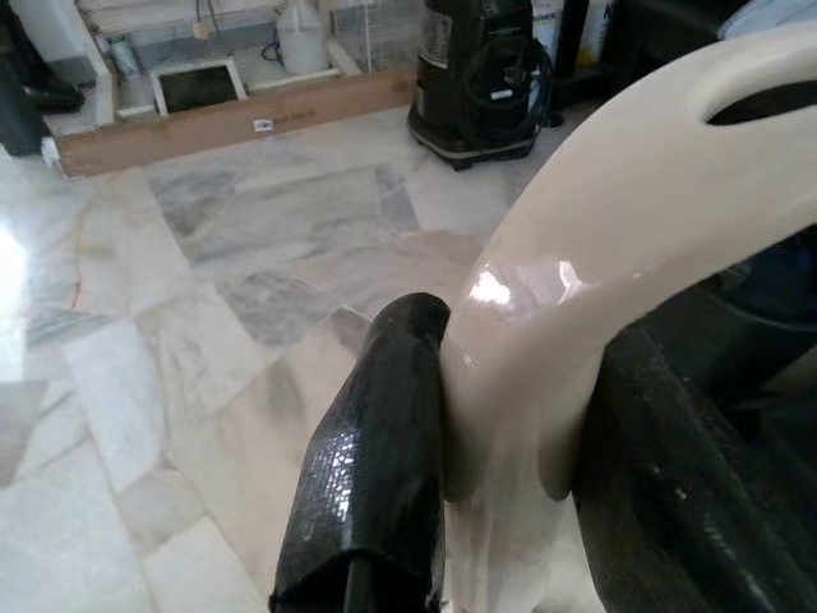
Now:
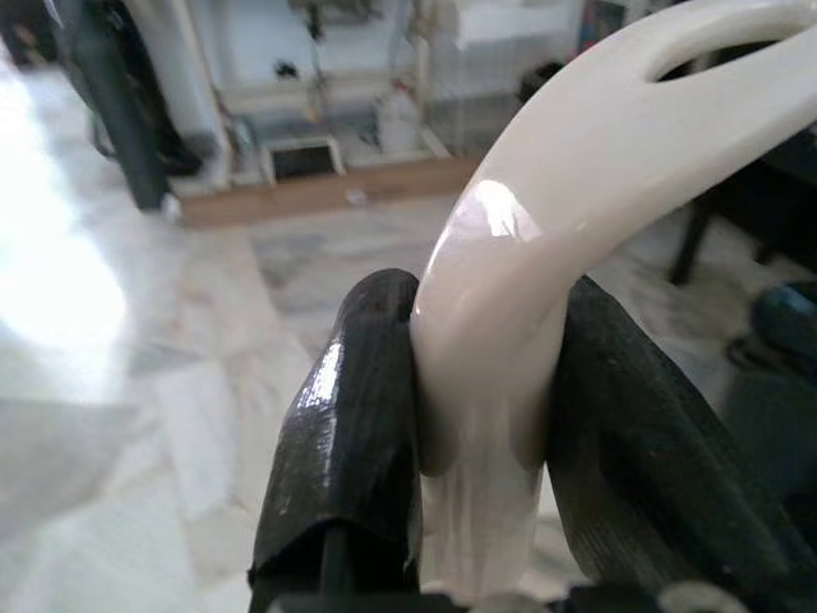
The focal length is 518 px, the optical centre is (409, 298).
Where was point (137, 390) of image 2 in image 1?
[42, 362]
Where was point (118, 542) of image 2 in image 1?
[44, 523]
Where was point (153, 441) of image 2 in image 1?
[68, 414]
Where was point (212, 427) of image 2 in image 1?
[132, 392]
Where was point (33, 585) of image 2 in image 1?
out of view
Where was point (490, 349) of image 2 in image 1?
moved
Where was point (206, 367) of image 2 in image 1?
[117, 329]
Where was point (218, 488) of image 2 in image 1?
[147, 454]
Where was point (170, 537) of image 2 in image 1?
[101, 510]
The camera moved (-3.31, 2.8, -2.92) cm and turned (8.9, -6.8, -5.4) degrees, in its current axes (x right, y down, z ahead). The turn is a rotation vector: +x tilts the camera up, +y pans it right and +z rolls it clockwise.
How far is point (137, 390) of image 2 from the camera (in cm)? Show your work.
In image 1: (42, 362)
Lens distortion: small
Corrected for the turn = (42, 362) rotated by (-8.9, 6.8, 5.4) degrees = (112, 407)
Parallax in x = 112 - 137 = -25 px
Pixels from centre = 112 - 409 = -297 px
Depth = (focal length * move right - pixels from centre * move ahead) / parallax = (518 * (-3.31) - (-297) * (-2.92)) / (-25) = (-1714.58 - 867.24) / (-25) = -2581.82 / (-25) = 103.3 cm
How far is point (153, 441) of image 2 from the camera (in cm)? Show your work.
In image 1: (68, 414)
Lens distortion: small
Corrected for the turn = (68, 414) rotated by (-8.9, 6.8, 5.4) degrees = (126, 461)
Parallax in x = 126 - 153 = -27 px
Pixels from centre = 126 - 409 = -283 px
Depth = (focal length * move right - pixels from centre * move ahead) / parallax = (518 * (-3.31) - (-283) * (-2.92)) / (-27) = (-1714.58 - 826.36) / (-27) = -2540.94 / (-27) = 94.1 cm
